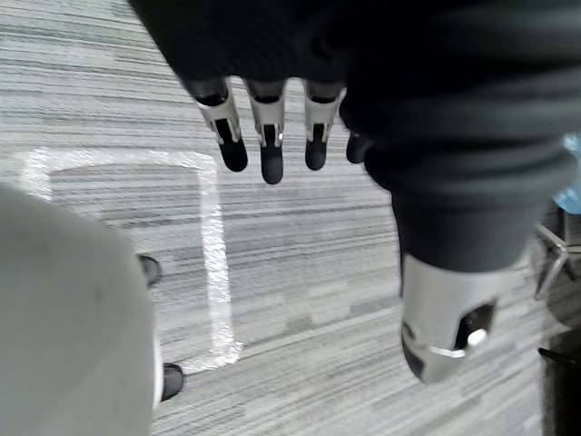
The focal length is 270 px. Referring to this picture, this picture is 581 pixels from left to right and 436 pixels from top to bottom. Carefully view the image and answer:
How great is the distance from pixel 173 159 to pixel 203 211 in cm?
11.7

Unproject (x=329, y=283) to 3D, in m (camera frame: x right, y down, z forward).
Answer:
(0.077, 0.147, 0.675)

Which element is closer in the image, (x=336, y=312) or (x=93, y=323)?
(x=93, y=323)

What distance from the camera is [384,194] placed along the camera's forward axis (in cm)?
79.0

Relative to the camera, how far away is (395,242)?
30.94 inches

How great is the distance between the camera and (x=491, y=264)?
6.1 centimetres

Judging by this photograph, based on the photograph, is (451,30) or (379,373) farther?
(379,373)

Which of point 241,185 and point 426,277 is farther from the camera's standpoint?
point 241,185

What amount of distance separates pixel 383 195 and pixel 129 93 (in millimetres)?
649

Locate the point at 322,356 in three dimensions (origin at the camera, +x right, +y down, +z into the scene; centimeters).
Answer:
(5.6, 31.1, 64.3)

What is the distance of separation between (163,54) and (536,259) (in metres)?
1.467

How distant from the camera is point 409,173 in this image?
2.18 inches

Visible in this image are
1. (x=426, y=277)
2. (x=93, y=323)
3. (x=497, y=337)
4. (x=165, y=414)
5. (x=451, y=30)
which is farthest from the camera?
(x=497, y=337)

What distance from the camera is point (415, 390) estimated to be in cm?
76.2

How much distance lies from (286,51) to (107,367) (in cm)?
15.4

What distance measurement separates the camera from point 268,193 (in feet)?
2.070

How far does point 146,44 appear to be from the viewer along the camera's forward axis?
54.9cm

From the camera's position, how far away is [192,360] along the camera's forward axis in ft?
1.712

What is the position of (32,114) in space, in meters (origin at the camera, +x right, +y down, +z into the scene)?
(-0.449, -0.184, 0.456)

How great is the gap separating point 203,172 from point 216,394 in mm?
445

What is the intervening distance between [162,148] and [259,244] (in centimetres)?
27.3

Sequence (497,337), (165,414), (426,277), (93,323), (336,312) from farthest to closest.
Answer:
1. (497,337)
2. (336,312)
3. (165,414)
4. (93,323)
5. (426,277)

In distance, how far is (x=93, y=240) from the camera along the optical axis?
0.155 m
